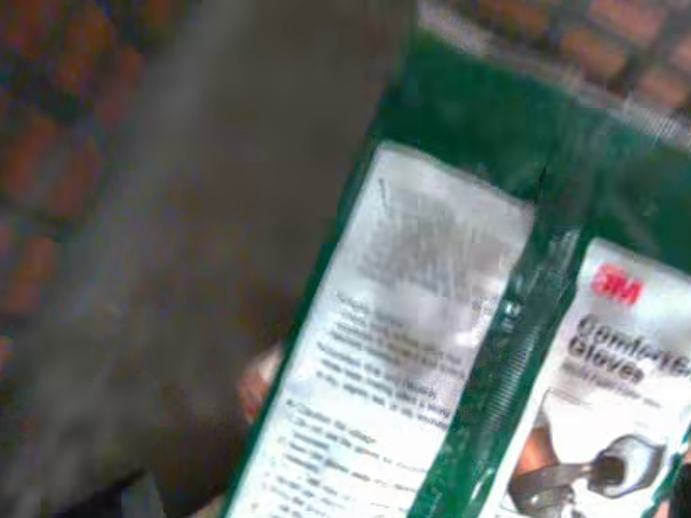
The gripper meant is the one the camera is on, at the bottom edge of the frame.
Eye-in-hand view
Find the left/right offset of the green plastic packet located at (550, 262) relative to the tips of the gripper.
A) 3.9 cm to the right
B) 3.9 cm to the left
A) 3.9 cm to the right
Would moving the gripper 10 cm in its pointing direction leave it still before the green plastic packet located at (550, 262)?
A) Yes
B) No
B) No
